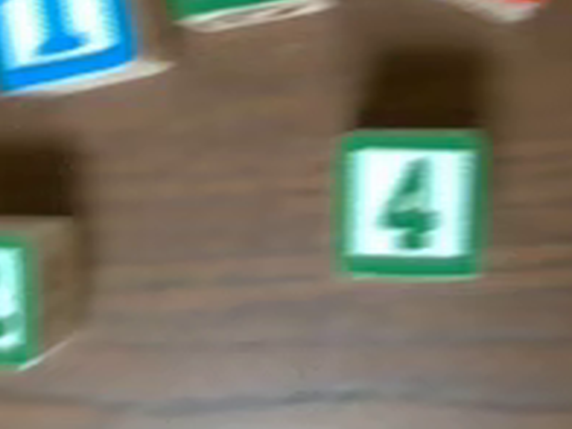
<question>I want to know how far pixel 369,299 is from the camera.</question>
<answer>Somewhere near 23.0 cm.</answer>
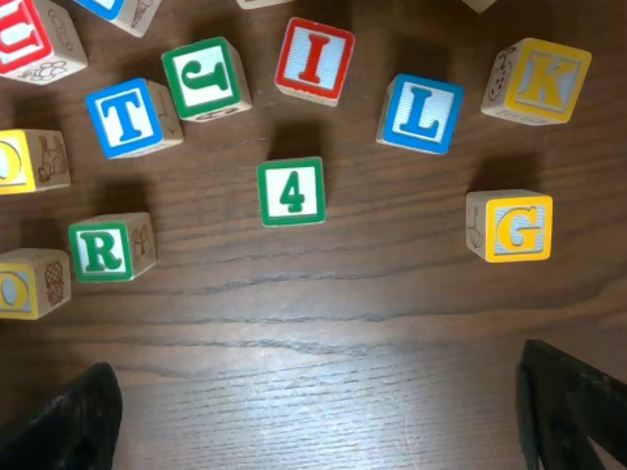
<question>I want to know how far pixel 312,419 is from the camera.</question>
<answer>Somewhere near 25.4 cm.</answer>
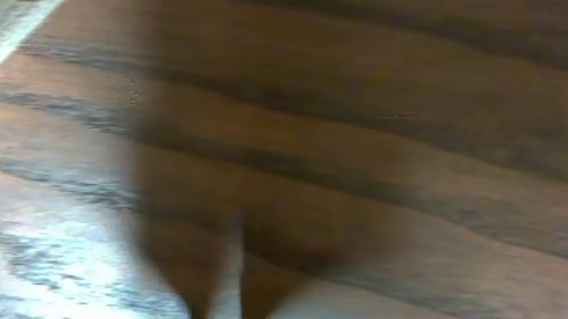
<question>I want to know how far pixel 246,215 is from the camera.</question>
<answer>Somewhere near 9.9 cm.</answer>
